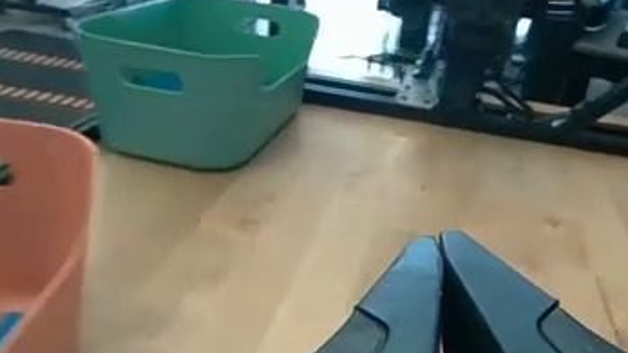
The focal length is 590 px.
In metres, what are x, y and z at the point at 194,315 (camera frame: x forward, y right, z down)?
(0.391, -0.076, 0.090)

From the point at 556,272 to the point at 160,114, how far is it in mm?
376

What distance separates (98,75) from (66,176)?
243mm

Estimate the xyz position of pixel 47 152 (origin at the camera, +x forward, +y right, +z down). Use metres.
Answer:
(0.349, -0.149, -0.013)

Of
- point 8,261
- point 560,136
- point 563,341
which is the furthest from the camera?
point 560,136

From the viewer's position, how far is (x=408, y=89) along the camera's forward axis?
30.52 inches

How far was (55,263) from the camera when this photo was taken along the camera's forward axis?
37.1cm

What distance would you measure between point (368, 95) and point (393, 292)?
719 millimetres

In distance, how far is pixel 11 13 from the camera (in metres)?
4.818

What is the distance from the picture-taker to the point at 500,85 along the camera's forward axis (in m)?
0.744

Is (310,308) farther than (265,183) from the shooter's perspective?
No

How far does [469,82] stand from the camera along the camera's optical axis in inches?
28.70

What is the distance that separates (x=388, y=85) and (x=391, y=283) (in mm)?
752

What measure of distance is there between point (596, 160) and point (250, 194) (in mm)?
431

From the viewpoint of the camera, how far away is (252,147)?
594mm

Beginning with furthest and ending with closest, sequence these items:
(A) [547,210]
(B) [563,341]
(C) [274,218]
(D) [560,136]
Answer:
1. (D) [560,136]
2. (A) [547,210]
3. (C) [274,218]
4. (B) [563,341]

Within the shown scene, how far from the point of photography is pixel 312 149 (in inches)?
25.44

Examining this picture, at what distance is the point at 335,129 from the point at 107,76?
26.1 cm

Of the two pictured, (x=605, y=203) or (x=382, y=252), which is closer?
(x=382, y=252)

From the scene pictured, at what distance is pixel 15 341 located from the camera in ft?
0.854

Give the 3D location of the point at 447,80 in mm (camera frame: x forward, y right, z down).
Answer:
(735, 172, -123)

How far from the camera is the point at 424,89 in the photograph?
0.791 m

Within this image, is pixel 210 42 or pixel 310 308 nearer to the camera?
pixel 310 308
